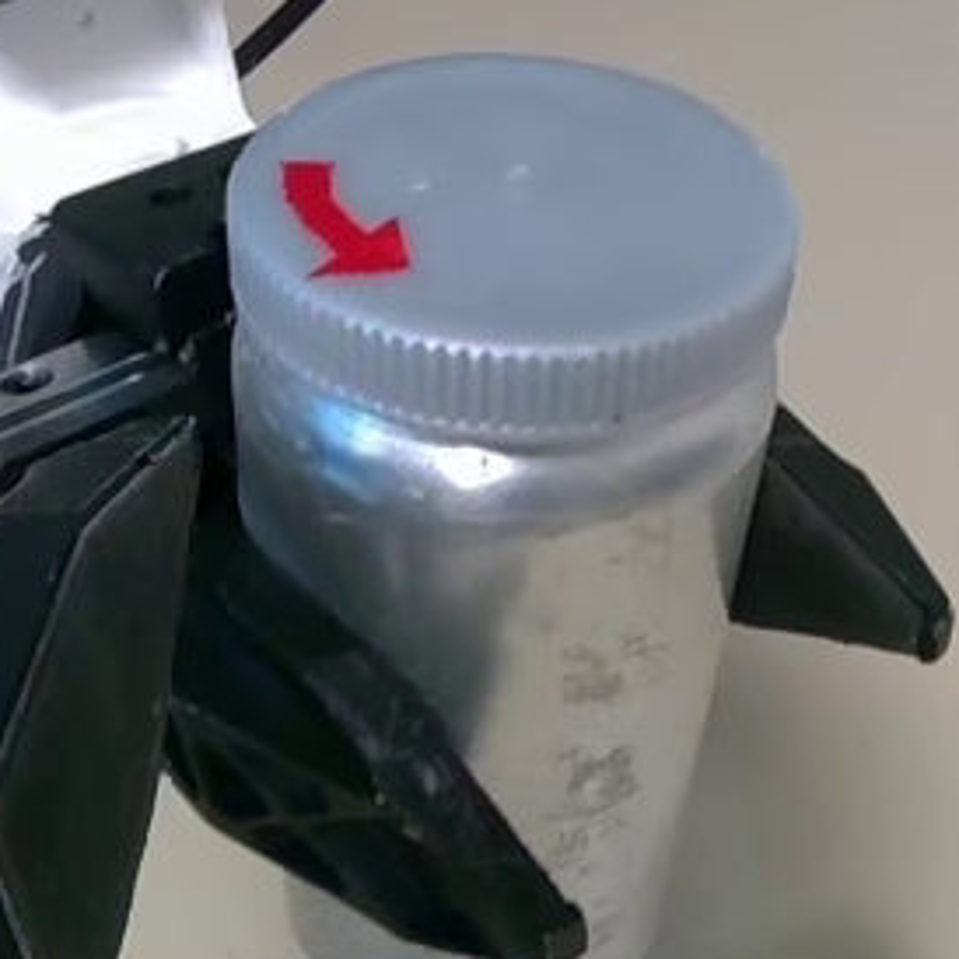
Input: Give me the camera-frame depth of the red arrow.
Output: roughly 12.9 centimetres
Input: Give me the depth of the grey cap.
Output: roughly 13.1 centimetres
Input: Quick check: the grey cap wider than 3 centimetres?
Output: yes
